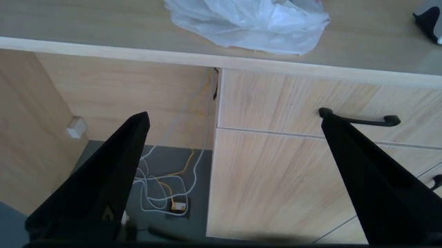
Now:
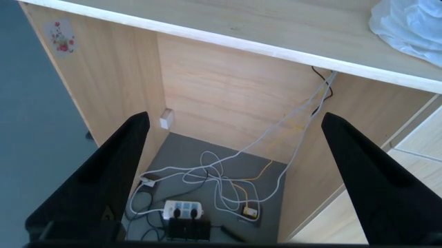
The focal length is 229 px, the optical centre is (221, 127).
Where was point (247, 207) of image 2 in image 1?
[174, 202]
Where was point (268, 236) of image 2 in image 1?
[198, 227]
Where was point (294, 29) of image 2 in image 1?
[73, 16]
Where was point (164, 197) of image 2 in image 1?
hidden
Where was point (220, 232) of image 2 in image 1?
[148, 234]
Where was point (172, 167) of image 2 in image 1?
hidden
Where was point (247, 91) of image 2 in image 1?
[146, 85]
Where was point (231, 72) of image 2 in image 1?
[122, 68]
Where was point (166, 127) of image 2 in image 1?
[78, 136]
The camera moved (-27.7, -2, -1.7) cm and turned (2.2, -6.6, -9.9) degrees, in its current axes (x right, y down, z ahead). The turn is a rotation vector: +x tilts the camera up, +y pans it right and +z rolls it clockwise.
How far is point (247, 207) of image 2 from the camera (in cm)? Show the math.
Same point in image 1: (174, 202)
Lens distortion: small
Without the rotation = (174, 202) rotated by (-2.2, 6.6, 9.9) degrees = (188, 203)
Shift in x = 188 - 247 = -59 px
Pixels from centre = 188 - 221 = -33 px
Depth = (focal length * move right - pixels from centre * move ahead) / shift = (229 * (-27.7) - (-33) * (-1.7)) / (-59) = (-6343.3 - 56.1) / (-59) = -6399.4 / (-59) = 108.5 cm
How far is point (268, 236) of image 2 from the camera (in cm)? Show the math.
Same point in image 1: (198, 227)
Lens distortion: small
Without the rotation = (198, 227) rotated by (-2.2, 6.6, 9.9) degrees = (206, 233)
Shift in x = 206 - 268 = -62 px
Pixels from centre = 206 - 221 = -15 px
Depth = (focal length * move right - pixels from centre * move ahead) / shift = (229 * (-27.7) - (-15) * (-1.7)) / (-62) = (-6343.3 - 25.5) / (-62) = -6368.8 / (-62) = 102.7 cm
